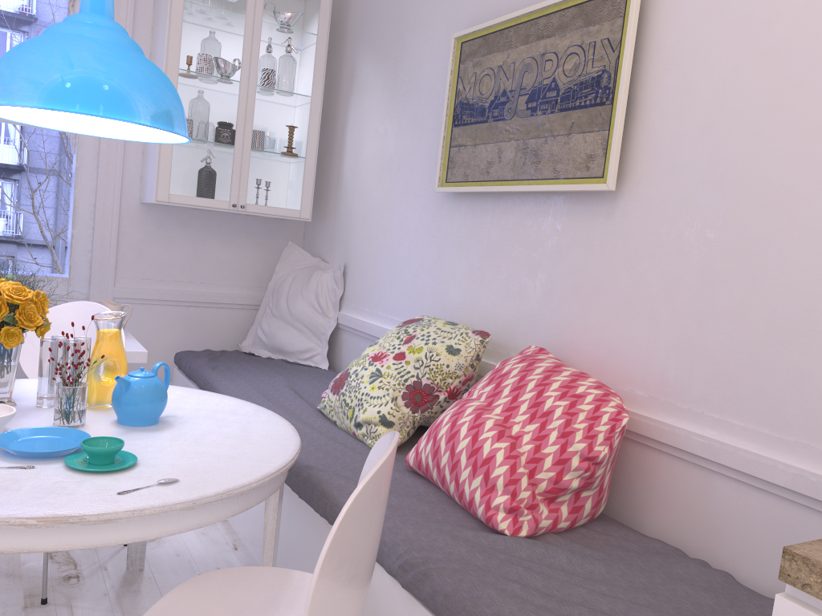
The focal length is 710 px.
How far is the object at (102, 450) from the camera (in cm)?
155.2
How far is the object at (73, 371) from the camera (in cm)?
197.2
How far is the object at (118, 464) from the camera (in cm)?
155.4
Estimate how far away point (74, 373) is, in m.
1.72
